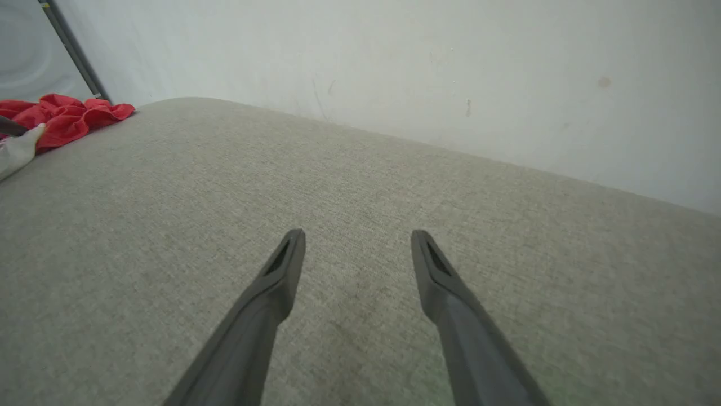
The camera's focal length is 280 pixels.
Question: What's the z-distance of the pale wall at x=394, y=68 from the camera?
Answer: 37.5 cm

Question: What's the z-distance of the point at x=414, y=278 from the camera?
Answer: 13.0 cm

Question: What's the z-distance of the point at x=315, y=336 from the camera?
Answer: 11.0 cm

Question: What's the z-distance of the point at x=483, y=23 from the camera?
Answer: 28.6 cm

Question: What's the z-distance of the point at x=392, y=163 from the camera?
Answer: 23.1 cm

